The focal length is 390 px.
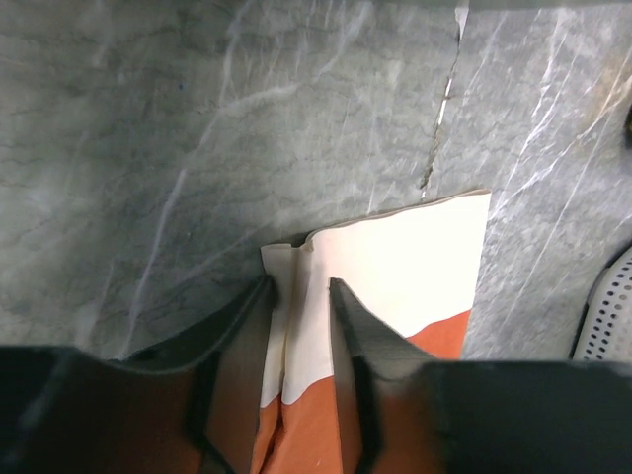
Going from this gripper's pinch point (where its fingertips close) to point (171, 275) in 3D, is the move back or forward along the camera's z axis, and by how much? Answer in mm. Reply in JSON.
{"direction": "back", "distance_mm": 21}

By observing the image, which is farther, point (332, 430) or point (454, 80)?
point (332, 430)

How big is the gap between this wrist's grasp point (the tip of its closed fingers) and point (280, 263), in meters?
0.012

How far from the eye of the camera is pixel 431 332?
237mm

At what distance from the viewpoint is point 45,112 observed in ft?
0.310

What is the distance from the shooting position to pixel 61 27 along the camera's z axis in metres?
0.091

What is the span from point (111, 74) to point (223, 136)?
3.5 centimetres

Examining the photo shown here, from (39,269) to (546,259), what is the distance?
0.349 metres

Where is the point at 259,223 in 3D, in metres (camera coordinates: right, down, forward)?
(-0.020, -0.006, 0.142)

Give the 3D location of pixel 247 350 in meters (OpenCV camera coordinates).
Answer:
(-0.017, 0.028, 0.097)

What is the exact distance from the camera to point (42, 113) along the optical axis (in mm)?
94

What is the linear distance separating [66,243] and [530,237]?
0.296 meters

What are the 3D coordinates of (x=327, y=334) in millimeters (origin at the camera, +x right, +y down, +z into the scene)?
(6, 45, 182)

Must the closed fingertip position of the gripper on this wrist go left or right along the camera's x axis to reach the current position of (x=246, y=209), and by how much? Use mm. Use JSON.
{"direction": "left", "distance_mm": 18}

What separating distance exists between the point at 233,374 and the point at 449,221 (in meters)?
0.165

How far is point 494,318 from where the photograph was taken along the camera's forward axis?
0.977ft

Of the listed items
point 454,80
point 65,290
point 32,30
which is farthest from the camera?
point 454,80

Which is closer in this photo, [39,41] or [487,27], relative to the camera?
[39,41]

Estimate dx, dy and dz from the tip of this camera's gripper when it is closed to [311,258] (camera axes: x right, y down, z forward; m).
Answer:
(0.005, -0.010, 0.012)

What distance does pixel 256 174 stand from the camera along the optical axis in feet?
0.443

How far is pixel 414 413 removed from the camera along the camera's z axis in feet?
0.117

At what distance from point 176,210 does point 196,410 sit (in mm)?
78

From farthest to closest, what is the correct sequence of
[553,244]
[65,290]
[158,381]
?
[553,244] → [65,290] → [158,381]

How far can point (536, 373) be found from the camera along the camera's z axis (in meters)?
0.033

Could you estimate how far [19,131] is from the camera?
0.093 meters

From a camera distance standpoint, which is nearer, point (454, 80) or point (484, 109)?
point (454, 80)
